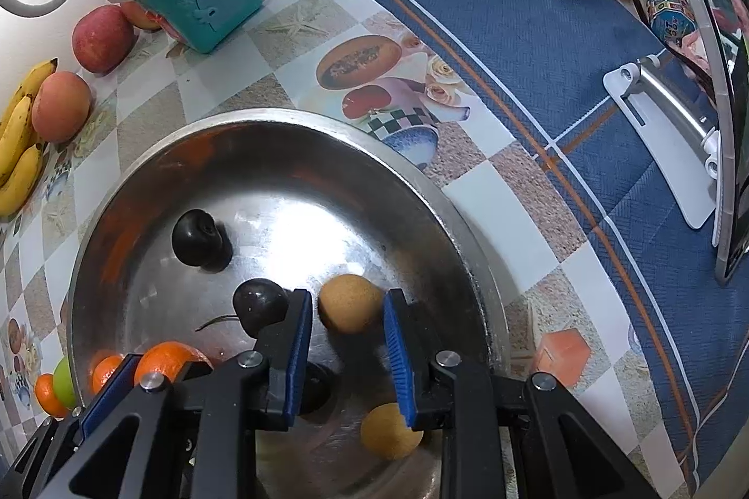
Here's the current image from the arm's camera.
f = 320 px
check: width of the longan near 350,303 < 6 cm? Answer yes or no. Yes.
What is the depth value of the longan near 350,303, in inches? Close to 4.4 in.
